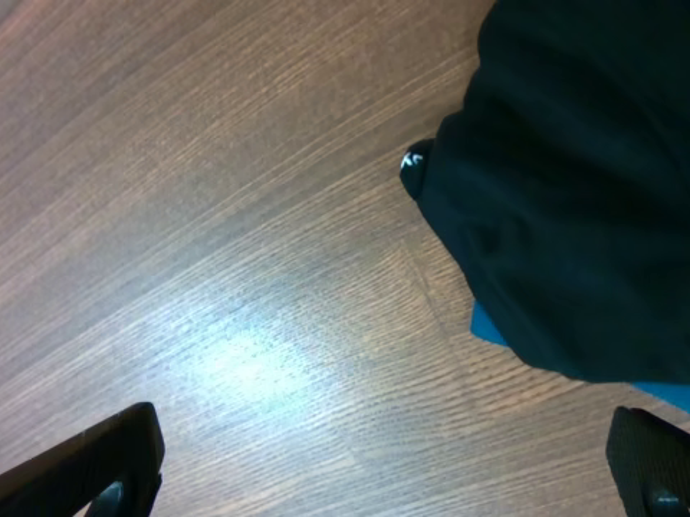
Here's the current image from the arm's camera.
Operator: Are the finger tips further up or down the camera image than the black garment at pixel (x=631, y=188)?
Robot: In the camera image, the finger tips appear further down.
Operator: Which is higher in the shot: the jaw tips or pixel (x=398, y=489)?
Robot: In the shot, the jaw tips appear higher than pixel (x=398, y=489).
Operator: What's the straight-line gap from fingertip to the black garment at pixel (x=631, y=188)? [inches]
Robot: The gap is 5.9 in.
